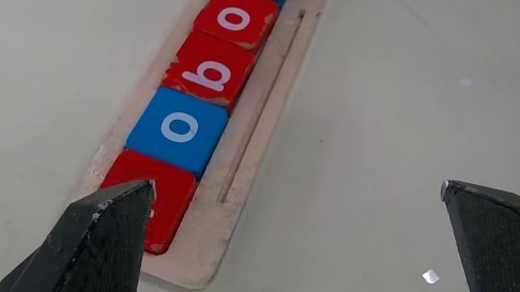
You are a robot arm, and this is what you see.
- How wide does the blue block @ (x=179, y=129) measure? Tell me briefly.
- 0.031 m wide.
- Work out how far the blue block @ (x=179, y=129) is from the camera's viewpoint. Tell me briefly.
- 0.164 m from the camera.
